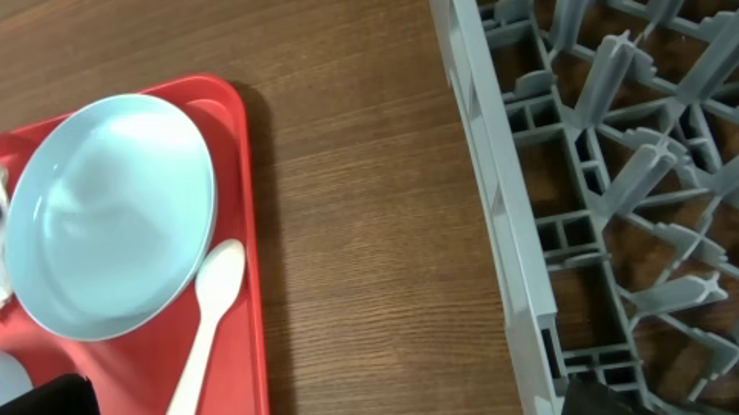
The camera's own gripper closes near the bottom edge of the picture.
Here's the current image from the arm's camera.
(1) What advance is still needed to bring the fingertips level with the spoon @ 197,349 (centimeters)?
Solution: 18.7
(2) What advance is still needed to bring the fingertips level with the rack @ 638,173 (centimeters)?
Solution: 12.5
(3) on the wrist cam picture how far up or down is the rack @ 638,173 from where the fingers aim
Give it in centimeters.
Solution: 0.2 up
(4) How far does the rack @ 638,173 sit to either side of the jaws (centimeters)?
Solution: 13.0 to the right
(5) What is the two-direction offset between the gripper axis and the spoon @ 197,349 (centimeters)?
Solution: 8.5 to the left and 14.2 down
